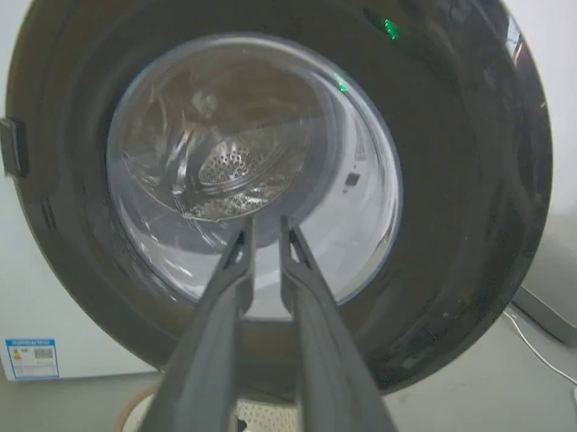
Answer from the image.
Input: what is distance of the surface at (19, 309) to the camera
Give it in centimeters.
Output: About 38.7 cm.
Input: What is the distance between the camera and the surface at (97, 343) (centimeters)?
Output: About 45.5 cm.
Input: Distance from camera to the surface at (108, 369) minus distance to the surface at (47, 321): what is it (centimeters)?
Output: About 7.9 cm.
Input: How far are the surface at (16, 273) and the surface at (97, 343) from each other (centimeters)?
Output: About 16.8 cm.
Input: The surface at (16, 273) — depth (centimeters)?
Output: About 36.1 cm.
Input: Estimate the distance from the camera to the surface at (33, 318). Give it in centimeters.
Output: About 40.0 cm.
